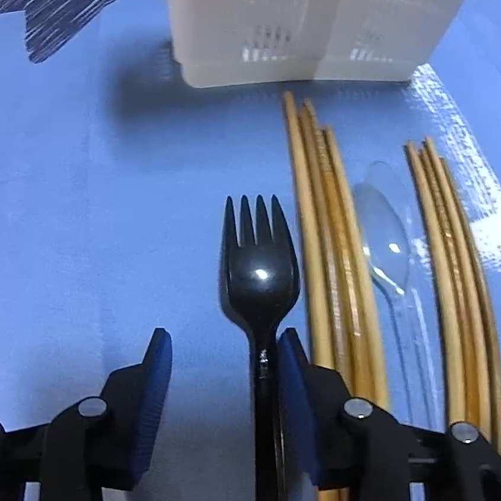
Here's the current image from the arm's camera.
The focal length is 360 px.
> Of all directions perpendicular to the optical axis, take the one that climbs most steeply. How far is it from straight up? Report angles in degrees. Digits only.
72
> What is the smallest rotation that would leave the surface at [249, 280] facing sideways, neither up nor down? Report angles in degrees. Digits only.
86
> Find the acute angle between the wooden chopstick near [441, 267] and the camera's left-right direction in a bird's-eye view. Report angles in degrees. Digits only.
84
